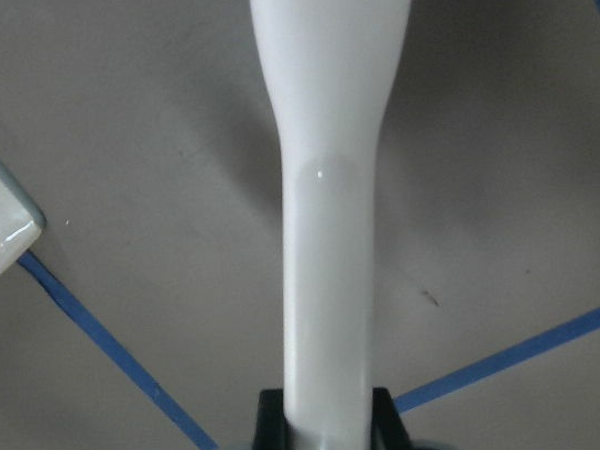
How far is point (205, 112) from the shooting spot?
0.19m

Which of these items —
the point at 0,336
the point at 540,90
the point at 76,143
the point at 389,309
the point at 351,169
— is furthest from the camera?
the point at 0,336

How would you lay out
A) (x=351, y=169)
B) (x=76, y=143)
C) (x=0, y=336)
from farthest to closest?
(x=0, y=336) → (x=76, y=143) → (x=351, y=169)

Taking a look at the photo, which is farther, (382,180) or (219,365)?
(219,365)

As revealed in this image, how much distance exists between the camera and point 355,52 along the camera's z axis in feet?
0.41

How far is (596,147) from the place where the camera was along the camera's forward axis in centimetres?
18.5

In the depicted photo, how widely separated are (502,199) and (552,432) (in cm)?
12.3

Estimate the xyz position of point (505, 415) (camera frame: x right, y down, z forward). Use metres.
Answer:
(0.096, 0.088, 0.236)

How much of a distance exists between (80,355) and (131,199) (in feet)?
0.29

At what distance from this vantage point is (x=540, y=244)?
20.1cm

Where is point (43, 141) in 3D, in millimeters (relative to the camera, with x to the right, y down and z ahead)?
(-101, -33, 198)

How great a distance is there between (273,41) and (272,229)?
0.303ft

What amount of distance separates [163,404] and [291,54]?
0.631 feet

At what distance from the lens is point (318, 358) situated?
132 millimetres

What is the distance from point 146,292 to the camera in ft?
0.73

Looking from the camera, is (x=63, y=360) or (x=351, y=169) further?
(x=63, y=360)

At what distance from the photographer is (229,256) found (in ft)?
0.70

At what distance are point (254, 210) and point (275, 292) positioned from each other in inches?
1.52

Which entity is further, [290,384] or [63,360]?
[63,360]

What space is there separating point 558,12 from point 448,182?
6.5 cm

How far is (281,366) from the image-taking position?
23.5 centimetres

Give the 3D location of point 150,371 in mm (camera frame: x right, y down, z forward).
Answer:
(-72, 70, 242)

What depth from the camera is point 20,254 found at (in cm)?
21.9
